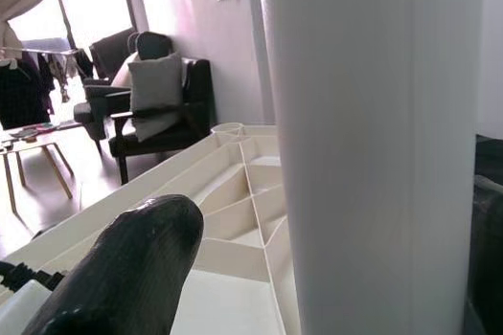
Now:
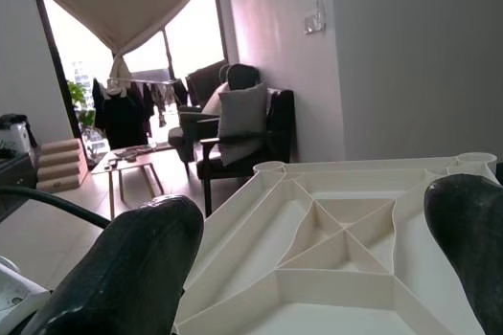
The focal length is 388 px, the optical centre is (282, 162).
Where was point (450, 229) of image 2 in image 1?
on the gripper
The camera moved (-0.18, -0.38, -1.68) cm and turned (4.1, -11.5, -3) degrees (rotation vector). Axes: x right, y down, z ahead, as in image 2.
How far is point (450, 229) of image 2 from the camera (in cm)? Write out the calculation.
In image 1: it moves with the camera, so can't triangulate
Estimated depth ≈ 9.0 cm
